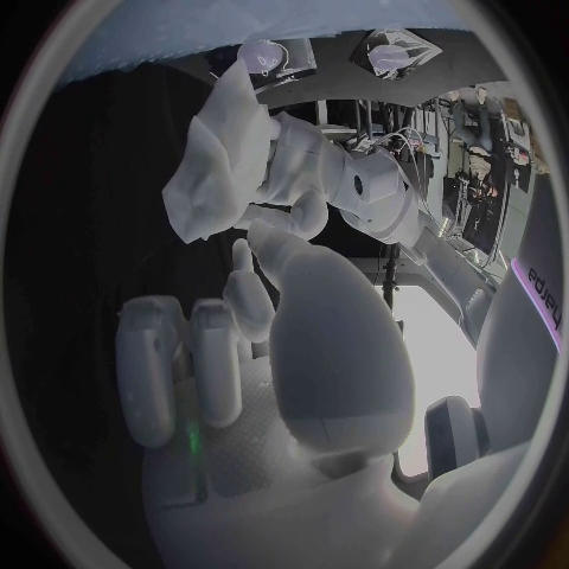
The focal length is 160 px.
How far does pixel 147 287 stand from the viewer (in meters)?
0.412

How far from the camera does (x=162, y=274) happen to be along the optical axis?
47.7cm

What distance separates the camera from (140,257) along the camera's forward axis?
384 mm

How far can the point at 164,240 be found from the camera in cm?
47.5

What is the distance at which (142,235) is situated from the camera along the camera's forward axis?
388mm

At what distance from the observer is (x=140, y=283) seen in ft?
1.263

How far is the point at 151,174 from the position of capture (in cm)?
38.7

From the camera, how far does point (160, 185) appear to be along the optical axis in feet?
1.420
